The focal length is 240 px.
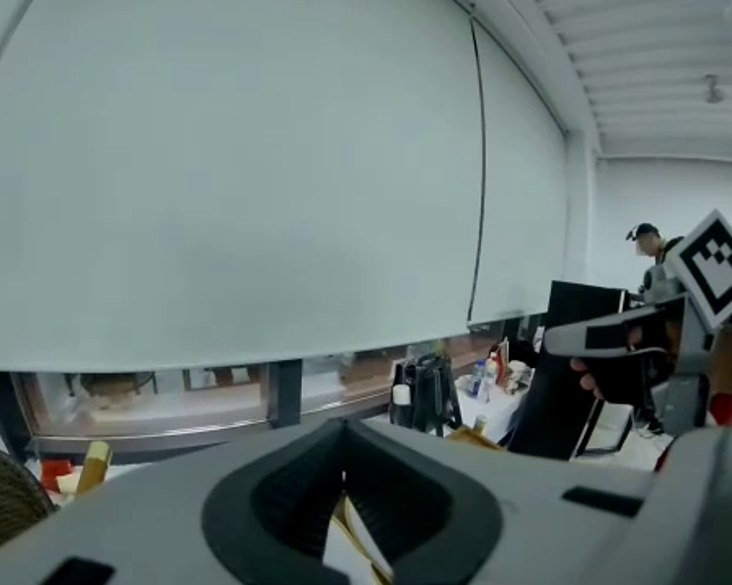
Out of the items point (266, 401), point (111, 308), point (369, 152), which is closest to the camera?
point (111, 308)

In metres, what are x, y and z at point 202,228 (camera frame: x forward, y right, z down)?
(0.471, -0.358, -0.145)

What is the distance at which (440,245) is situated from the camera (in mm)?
936

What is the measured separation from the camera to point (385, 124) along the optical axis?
714 mm

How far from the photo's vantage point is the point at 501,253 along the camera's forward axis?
1.26 meters

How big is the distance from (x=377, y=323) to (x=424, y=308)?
0.23 metres

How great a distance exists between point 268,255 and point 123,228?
335mm

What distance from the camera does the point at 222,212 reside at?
49.1 cm

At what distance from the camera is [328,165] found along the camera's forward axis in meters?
0.62

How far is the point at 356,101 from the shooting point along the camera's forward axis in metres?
0.64

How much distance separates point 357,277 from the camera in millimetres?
730

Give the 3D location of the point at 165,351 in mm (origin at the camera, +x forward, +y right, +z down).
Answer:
(449, -455, 133)

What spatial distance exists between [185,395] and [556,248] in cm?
281.6

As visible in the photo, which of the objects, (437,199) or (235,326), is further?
(437,199)

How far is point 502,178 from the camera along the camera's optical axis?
3.922 feet

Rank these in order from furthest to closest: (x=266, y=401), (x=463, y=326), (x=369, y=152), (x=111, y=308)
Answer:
(x=463, y=326) → (x=266, y=401) → (x=369, y=152) → (x=111, y=308)

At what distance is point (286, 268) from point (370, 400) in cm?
73.7

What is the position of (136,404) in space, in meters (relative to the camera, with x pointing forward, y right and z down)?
(0.644, -0.852, 0.423)

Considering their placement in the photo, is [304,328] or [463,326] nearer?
[304,328]

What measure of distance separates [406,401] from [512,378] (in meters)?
0.80

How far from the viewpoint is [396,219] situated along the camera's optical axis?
31.08 inches

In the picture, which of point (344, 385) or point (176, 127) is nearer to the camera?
point (176, 127)

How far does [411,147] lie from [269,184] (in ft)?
1.71
